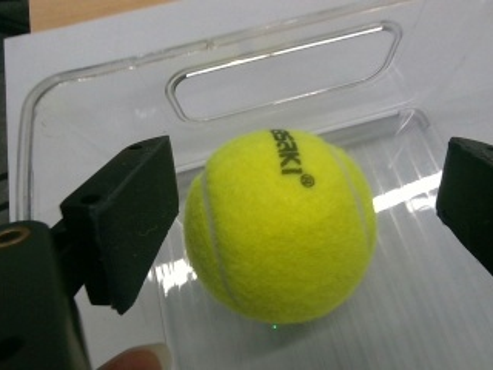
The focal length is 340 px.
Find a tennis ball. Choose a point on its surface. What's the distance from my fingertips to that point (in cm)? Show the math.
Where the fingertips would meet: at (301, 170), depth ≈ 10.8 cm
Tennis ball: at (281, 225), depth ≈ 8.8 cm
Ahead = object depth - fingertip depth = 8.8 - 10.8 = -2.0 cm
Right of the fingertips ≈ -0.6 cm
Down from the fingertips ≈ 1.5 cm
Total distance = √(ahead² + right² + down²) = √((-2.0)² + (-0.6)² + 1.5²) = 2.6 cm
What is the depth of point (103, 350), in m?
0.14
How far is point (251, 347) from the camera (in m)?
0.14
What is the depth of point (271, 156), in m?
0.10
